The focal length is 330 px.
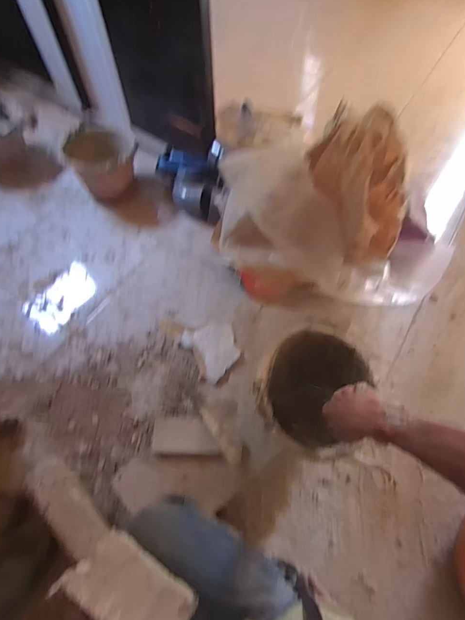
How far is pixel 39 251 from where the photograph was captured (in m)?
1.128

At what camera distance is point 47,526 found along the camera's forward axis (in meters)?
0.731

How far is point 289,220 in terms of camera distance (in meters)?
0.900

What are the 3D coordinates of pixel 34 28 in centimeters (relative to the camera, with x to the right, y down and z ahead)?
(-72.0, -102.2, 135.6)

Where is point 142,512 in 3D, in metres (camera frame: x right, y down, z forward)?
(-0.167, 0.378, 0.602)

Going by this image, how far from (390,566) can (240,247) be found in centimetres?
89.7

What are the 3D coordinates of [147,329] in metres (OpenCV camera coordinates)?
(-0.243, 0.060, 0.978)

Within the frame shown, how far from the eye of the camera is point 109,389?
884 millimetres

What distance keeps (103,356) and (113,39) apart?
1036 millimetres

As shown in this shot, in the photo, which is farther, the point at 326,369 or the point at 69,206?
the point at 69,206

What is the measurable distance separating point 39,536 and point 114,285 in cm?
66.1

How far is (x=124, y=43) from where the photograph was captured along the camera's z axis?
1186mm

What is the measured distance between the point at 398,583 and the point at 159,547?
53.3 cm

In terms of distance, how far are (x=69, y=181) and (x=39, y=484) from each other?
3.273 ft

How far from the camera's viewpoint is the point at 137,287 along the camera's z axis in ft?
3.425

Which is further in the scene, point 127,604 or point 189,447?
point 189,447

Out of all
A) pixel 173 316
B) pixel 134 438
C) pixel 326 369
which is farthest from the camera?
pixel 173 316

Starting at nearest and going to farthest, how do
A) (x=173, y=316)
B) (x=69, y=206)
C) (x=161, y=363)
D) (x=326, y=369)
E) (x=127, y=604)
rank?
(x=127, y=604)
(x=326, y=369)
(x=161, y=363)
(x=173, y=316)
(x=69, y=206)

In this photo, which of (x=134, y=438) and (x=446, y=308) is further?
(x=446, y=308)

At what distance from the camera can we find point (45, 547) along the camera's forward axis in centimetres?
70.9

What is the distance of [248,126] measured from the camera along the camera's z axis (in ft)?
3.675

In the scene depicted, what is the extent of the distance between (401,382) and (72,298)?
0.989 m

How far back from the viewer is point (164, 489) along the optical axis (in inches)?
27.80
